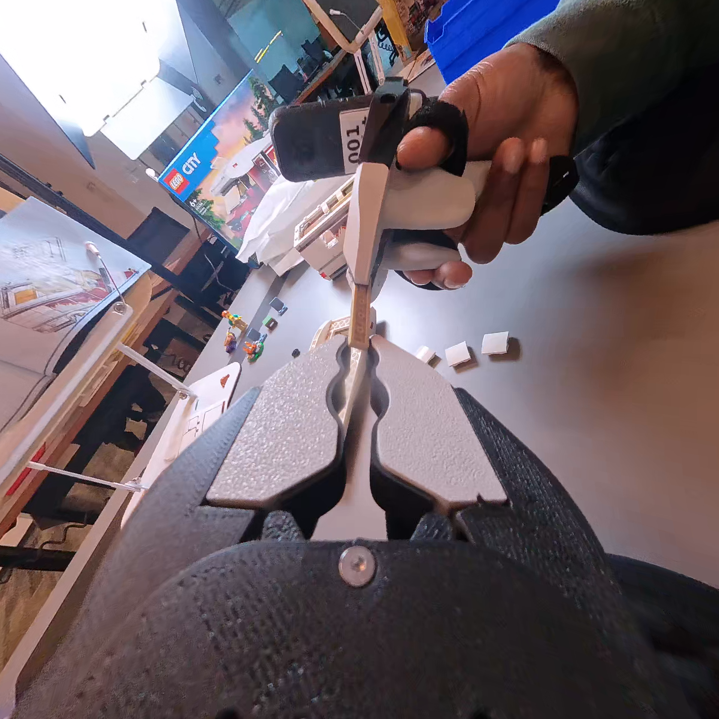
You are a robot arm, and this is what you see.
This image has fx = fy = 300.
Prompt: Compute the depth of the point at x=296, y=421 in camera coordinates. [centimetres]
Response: About 8.3 cm.

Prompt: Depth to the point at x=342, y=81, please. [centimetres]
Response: About 282.9 cm.

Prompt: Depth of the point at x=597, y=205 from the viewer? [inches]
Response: About 8.1 in.

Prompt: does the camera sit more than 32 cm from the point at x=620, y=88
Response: No.

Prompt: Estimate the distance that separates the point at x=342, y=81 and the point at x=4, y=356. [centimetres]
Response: About 365.4 cm.

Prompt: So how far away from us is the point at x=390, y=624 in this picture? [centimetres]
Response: About 4.3 cm.

